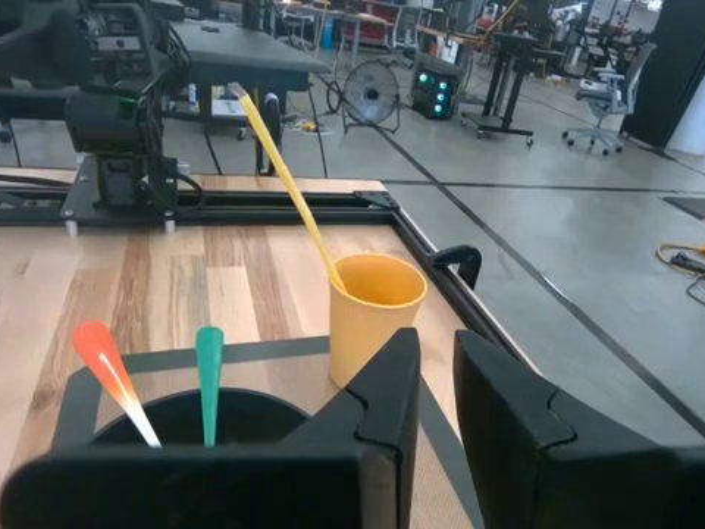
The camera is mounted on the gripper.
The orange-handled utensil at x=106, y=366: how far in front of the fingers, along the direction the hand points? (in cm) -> Roughly 13.7 centimeters.
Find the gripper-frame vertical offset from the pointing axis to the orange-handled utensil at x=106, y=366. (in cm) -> In the gripper's frame, the vertical correction needed to align with the orange-handled utensil at x=106, y=366 is 9.3 centimeters down.
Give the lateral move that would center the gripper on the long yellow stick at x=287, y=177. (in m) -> For the long yellow stick at x=287, y=177: 0.080 meters left.
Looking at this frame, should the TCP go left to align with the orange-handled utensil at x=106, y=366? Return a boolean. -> true
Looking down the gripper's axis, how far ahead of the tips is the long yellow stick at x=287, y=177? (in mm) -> Something like 222 millimeters.
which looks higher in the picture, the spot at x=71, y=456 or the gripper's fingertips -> In the picture, the gripper's fingertips appear higher than the spot at x=71, y=456.
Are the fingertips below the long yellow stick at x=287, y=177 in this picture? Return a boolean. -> True.
